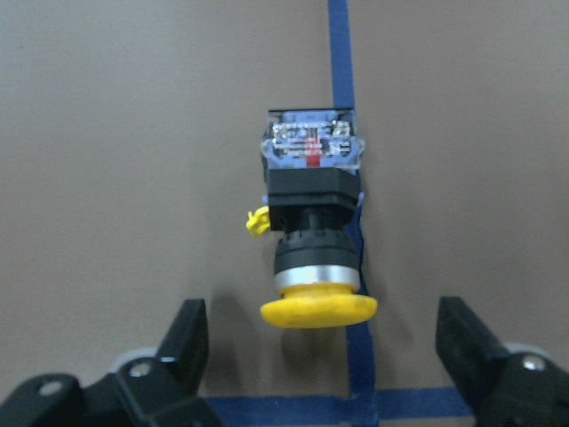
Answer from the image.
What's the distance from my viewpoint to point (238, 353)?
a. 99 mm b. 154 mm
b
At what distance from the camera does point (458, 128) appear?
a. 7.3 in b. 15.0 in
a
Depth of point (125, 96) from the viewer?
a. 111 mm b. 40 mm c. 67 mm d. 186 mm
d
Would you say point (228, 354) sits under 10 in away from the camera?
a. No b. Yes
b
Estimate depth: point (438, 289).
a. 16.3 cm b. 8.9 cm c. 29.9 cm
a
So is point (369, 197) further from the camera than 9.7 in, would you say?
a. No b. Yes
a
